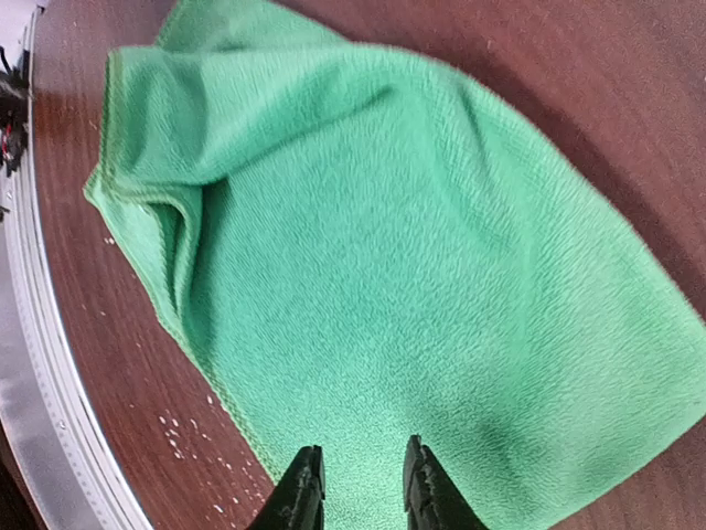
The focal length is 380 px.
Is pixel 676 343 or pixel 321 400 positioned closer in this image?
pixel 676 343

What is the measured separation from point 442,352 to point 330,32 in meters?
0.126

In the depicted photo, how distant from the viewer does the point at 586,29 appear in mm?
96

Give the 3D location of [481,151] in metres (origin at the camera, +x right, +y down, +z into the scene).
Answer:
(0.034, -0.031, 0.098)

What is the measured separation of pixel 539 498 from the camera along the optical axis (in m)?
0.096

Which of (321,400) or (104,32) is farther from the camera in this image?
(104,32)

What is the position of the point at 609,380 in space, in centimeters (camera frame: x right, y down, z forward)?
(7.3, 3.4, 8.8)

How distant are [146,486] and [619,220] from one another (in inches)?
12.26

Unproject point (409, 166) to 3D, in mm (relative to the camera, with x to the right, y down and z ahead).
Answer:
(16, -30, 112)

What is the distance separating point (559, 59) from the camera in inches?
4.00

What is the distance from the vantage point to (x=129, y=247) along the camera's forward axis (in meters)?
0.178

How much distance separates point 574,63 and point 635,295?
78 mm

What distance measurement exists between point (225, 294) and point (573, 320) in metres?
0.121

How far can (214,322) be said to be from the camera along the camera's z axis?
14.2 centimetres

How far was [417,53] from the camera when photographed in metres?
0.122

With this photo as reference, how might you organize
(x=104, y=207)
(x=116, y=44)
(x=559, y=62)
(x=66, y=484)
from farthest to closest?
(x=66, y=484)
(x=116, y=44)
(x=104, y=207)
(x=559, y=62)

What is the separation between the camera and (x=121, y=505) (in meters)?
0.231

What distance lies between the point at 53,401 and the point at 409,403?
0.371 metres

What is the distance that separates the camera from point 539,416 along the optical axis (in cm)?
9.7

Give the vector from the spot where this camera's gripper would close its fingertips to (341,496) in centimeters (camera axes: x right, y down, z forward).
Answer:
(-0.8, 3.5, 3.3)

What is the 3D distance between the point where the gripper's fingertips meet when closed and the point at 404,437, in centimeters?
2.8

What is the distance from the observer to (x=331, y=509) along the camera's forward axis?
0.126 m

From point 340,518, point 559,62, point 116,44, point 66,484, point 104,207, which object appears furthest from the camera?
point 66,484

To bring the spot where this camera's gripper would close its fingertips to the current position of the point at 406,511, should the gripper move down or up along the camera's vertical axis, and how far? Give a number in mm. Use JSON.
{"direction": "down", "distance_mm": 36}

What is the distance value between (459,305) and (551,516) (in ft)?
0.268

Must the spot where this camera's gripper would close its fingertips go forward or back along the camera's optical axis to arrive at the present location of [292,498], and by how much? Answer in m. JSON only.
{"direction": "back", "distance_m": 0.026}

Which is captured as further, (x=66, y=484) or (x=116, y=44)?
(x=66, y=484)
